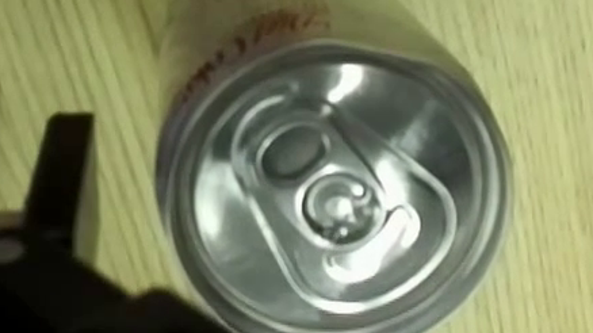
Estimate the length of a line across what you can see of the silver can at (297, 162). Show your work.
True size ~ 5.4 cm
Edge pixels: (186, 270), (430, 36)
Size in the image = sqrt((430 - 186)**2 + (270 - 36)**2) = 338 px
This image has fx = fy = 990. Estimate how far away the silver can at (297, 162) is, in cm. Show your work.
Depth = focal length * true size / size in the image = 990 * 5.4 / 338 = 15.8 cm
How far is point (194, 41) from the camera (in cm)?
17.6
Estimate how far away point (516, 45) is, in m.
0.255
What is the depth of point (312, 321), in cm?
16.0
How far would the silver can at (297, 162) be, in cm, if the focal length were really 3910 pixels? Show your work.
Depth = focal length * true size / size in the image = 3910 * 5.4 / 338 = 62.5 cm
